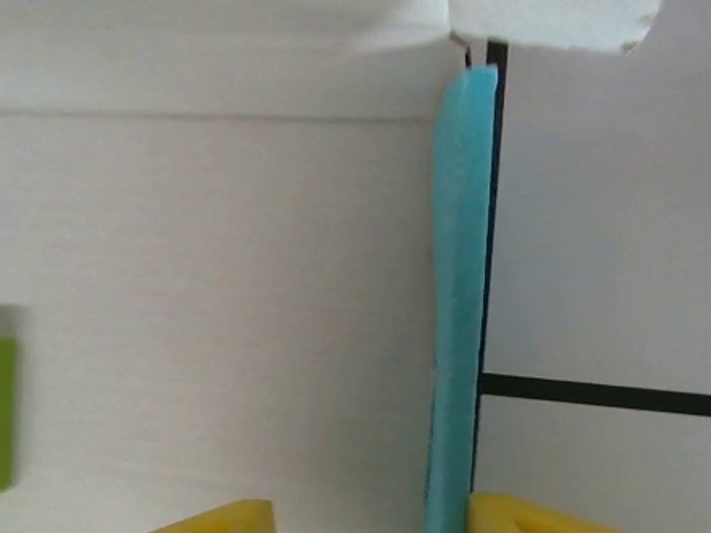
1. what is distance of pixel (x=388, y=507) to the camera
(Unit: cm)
11.9
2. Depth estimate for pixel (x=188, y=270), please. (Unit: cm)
12.9
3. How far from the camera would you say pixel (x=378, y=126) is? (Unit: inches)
4.9
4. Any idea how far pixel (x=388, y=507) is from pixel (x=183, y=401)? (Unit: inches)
1.8
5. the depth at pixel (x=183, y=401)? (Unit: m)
0.127
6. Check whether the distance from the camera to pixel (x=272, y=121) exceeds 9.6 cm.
Yep.
